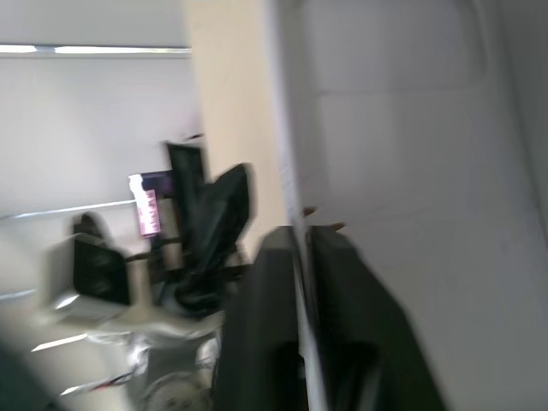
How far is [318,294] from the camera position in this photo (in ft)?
0.24

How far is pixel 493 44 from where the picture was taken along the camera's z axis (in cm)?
14.0

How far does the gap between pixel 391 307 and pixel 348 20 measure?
10.8cm

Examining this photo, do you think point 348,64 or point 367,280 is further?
point 348,64

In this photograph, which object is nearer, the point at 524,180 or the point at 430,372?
the point at 430,372

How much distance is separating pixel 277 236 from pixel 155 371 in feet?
0.77

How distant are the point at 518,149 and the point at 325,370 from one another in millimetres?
130

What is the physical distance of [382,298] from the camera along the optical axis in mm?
67

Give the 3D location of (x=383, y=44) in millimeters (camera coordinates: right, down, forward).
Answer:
(44, -63, 131)

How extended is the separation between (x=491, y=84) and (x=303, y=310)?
0.13m

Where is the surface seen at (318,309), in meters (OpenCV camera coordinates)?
(0.011, 0.022, 0.072)

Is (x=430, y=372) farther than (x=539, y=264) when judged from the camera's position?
No

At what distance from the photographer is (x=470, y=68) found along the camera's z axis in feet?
0.45

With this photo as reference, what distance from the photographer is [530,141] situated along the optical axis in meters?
0.14

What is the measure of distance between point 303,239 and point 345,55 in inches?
3.00

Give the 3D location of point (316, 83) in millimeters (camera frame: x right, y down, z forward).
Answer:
(16, -43, 118)

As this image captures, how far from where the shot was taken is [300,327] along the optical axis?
67 mm

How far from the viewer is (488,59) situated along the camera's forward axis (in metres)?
0.14

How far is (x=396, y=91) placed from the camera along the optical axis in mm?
131

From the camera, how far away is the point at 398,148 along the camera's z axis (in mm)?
128

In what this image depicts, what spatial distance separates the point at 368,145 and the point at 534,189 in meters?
0.08
